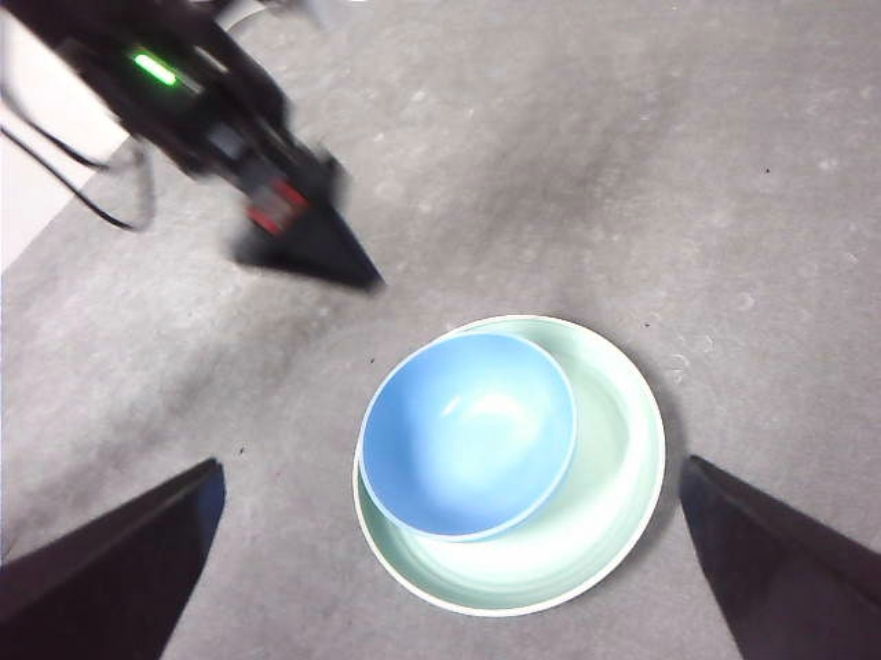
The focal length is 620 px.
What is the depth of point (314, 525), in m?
0.423
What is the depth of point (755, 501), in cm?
10.0
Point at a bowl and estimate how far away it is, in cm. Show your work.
Location: (467, 432)
Edge pixels: (467, 336), (467, 538)
Span in the image = 538 - 336 = 202 px
Real span ≈ 12.6 cm
Depth = focal length · real span / span in the image = 620 · 12.6 / 202 = 38.7 cm
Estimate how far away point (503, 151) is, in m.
0.579
